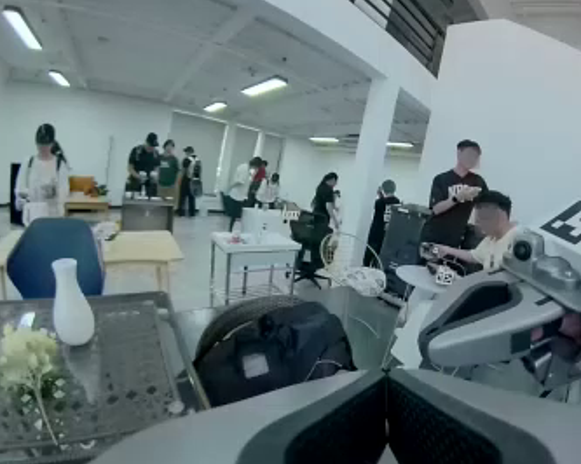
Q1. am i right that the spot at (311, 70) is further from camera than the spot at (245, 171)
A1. No

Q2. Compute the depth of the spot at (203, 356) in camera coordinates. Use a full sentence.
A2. The z-distance from the camera to the spot at (203, 356) is 0.92 meters.

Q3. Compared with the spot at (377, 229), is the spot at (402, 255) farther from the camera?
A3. No

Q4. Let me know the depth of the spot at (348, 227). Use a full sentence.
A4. The estimated depth of the spot at (348, 227) from the camera is 2.87 meters.

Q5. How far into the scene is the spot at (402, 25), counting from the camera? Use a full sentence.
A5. The range from the camera to the spot at (402, 25) is 2.60 meters.

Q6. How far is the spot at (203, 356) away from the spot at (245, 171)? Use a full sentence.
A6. The distance of the spot at (203, 356) from the spot at (245, 171) is about 4.81 meters.

